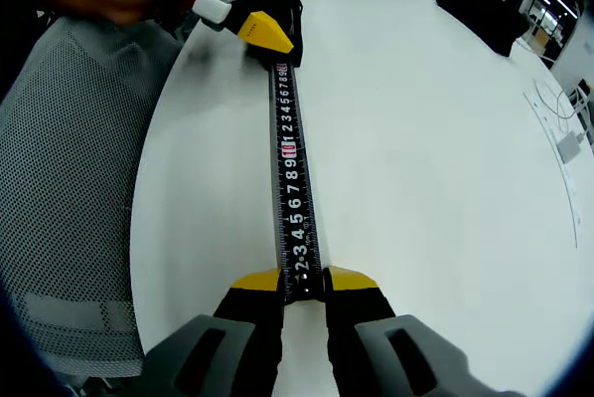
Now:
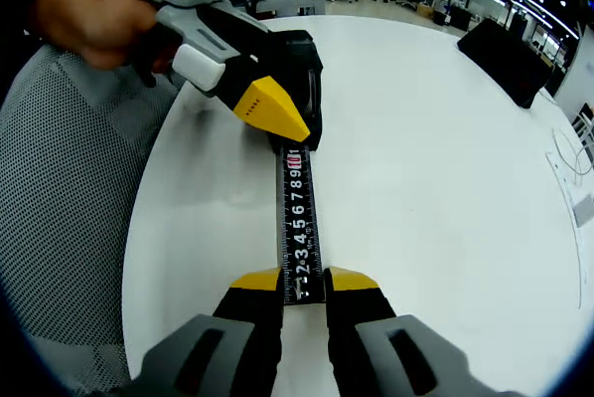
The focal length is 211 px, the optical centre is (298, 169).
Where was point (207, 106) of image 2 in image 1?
[209, 50]
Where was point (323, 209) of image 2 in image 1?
[310, 108]
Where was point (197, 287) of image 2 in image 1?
[204, 181]
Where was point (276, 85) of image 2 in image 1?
[267, 16]
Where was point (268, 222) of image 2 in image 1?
[266, 120]
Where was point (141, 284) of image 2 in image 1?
[152, 194]
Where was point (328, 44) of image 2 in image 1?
[313, 3]
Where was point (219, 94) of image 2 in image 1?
[227, 25]
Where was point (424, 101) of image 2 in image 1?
[398, 40]
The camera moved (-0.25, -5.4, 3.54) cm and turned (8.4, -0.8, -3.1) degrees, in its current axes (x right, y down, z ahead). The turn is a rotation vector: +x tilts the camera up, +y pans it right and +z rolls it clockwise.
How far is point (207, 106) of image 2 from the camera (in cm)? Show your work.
In image 1: (209, 50)
Lens distortion: too large to triangulate
Estimated depth ≈ 22.1 cm
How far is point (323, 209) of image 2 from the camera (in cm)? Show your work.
In image 1: (310, 108)
Lens distortion: small
With the camera's turn undone = (310, 108) rotated by (-8.4, 0.8, 3.1) degrees = (315, 141)
Parallax in y = 141 - 209 = -68 px
Pixels from centre = 141 - 169 = -28 px
Depth = (focal length × move down - pixels from centre × move ahead) / parallax = (211 × (-5.4) - (-28) × 3.54) / (-68) = (-1139.4 - (-99.12)) / (-68) = -1040.28 / (-68) = 15.3 cm
